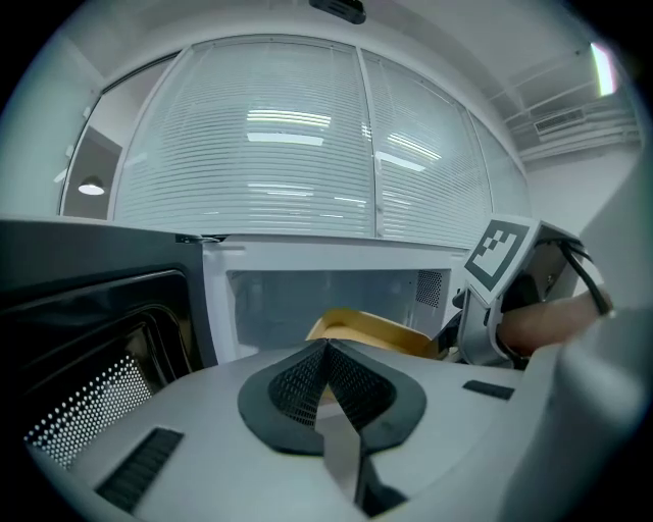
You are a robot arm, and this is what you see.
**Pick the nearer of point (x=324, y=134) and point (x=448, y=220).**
point (x=324, y=134)

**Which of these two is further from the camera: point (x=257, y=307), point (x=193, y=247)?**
point (x=257, y=307)

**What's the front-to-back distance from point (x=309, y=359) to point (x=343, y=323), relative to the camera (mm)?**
144 mm

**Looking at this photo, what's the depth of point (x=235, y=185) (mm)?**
447 mm

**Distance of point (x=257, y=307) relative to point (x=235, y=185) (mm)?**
411 mm

